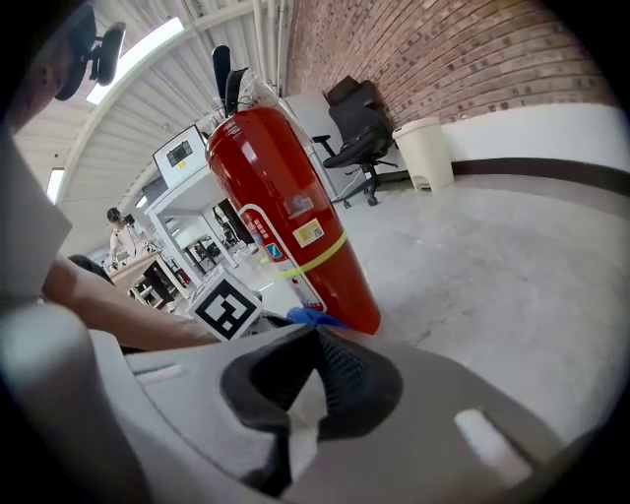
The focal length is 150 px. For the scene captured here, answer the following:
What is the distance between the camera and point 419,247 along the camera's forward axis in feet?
1.297

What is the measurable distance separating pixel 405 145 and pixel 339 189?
114.4cm

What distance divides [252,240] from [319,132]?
154.9 centimetres

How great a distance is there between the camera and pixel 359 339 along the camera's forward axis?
0.268 ft

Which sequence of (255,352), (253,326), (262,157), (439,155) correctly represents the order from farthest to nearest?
(439,155), (253,326), (262,157), (255,352)

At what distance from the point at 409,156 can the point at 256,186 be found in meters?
0.930

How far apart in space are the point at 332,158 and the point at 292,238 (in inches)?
43.57

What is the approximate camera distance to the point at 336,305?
0.210 m

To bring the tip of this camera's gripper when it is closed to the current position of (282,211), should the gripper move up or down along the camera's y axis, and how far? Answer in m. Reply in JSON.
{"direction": "up", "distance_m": 0.099}

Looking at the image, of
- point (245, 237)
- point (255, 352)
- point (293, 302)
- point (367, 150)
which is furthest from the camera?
point (245, 237)

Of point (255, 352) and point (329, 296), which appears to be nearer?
point (255, 352)

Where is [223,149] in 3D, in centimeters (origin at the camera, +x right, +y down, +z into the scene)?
(-10.3, -11.5, 13.0)

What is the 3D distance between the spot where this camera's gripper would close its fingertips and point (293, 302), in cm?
40.8

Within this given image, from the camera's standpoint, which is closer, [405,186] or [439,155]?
[439,155]

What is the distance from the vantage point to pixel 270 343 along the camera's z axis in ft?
0.253

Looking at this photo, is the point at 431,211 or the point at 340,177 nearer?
the point at 431,211

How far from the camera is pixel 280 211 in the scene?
0.524 ft

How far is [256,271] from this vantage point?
1009mm

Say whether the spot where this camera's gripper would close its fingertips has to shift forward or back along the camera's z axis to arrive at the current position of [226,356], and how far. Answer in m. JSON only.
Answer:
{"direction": "back", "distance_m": 0.050}

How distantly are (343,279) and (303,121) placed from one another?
6.634 ft

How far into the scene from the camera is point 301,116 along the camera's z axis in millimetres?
1410

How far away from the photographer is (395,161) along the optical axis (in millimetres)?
1110

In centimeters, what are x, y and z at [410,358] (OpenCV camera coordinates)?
(4.6, 5.2, 5.6)

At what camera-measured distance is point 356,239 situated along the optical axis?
0.656 m

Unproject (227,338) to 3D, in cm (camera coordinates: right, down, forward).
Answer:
(-10.1, 9.7, 14.0)

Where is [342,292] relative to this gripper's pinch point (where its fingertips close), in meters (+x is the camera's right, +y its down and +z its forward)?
(0.043, 0.005, 0.100)

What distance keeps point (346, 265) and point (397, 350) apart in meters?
0.147
